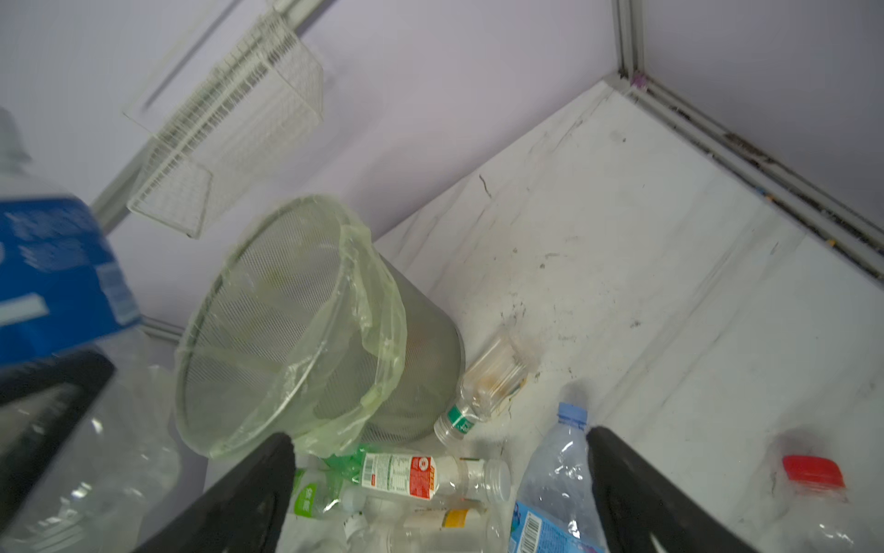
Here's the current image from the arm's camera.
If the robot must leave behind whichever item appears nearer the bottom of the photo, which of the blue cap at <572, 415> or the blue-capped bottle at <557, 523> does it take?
The blue cap.
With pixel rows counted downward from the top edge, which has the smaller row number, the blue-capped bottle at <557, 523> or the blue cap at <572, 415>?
The blue cap.
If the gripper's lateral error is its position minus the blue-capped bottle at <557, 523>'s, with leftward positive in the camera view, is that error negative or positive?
Positive.
